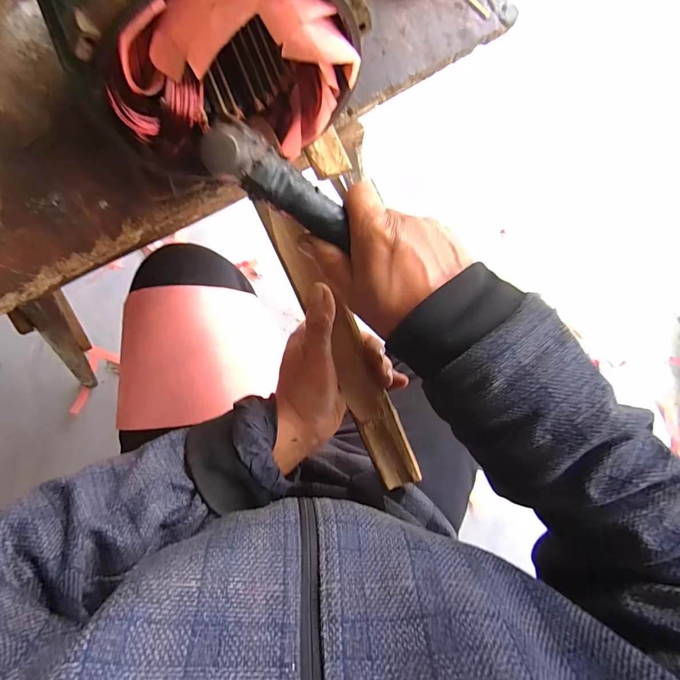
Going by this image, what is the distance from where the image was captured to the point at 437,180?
3.663 feet

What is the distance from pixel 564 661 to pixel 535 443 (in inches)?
4.22

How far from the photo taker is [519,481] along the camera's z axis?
24.4cm

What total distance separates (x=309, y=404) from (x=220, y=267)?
26.1 centimetres

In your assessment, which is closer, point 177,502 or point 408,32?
point 177,502

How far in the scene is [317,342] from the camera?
12.50 inches

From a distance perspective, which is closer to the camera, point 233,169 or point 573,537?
point 233,169

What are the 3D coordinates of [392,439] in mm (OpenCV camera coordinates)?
(55, 105, 388)

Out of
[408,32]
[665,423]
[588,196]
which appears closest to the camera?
[408,32]

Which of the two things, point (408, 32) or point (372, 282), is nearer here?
point (372, 282)

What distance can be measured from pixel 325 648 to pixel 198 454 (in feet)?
0.506

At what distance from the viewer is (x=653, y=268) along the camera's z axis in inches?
28.13

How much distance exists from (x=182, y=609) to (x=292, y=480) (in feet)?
0.472

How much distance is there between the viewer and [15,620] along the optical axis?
19.4 cm

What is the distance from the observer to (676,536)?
0.208 metres

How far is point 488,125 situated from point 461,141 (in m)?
0.076

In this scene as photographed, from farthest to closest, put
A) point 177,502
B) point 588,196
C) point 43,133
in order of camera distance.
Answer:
point 588,196 → point 43,133 → point 177,502

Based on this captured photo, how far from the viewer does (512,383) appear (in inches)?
8.81

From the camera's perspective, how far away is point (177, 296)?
0.412 metres

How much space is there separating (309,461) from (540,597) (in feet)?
0.728

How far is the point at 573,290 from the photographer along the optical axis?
849mm

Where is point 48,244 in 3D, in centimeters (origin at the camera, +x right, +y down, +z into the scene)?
(-24.6, -8.1, 31.0)

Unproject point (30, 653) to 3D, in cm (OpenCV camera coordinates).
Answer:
(-15.6, 15.8, 18.5)
